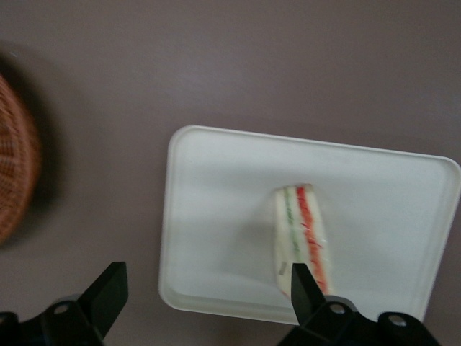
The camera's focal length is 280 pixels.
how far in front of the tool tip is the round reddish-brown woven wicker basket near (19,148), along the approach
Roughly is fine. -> about 17 cm
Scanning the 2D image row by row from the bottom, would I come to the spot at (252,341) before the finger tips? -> yes
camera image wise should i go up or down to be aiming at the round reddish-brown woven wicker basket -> up
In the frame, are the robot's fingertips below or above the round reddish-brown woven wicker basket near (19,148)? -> below
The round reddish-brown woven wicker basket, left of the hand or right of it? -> left
